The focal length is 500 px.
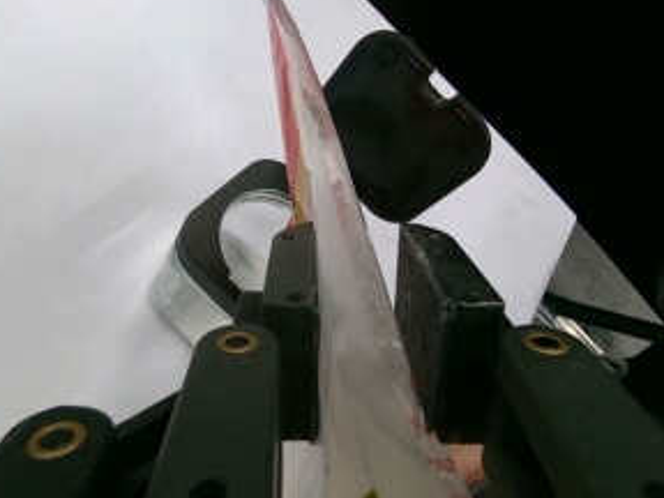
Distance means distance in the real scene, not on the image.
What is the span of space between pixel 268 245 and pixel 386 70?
0.15 m

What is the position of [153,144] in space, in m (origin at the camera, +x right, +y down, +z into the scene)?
(-0.112, -0.065, 0.309)

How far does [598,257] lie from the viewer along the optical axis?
5.200ft

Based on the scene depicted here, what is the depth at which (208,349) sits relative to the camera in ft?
0.24

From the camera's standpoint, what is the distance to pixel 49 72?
0.29 metres

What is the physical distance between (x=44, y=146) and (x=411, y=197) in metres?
0.20

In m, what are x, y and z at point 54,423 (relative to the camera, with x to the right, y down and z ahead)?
(-0.034, 0.022, 0.060)

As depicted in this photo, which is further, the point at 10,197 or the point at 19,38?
the point at 19,38

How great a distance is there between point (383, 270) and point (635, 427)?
301 millimetres

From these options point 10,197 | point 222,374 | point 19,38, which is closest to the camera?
point 222,374

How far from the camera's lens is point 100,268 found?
0.27 m

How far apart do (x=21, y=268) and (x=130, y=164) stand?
0.09m

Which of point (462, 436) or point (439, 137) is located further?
point (439, 137)

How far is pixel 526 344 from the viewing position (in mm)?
76

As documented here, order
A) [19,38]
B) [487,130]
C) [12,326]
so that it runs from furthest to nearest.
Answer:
[19,38]
[12,326]
[487,130]

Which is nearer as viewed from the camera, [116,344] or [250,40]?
[116,344]

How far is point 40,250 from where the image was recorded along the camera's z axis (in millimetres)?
253

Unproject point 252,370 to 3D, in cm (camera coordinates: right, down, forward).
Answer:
(-1.1, 1.7, 6.9)

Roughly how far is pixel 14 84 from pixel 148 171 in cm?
8.8

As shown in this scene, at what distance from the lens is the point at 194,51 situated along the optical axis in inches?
13.82

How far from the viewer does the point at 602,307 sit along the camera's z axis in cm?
151.9

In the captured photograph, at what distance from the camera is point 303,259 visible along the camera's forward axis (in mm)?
98

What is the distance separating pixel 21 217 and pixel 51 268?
1.25 inches
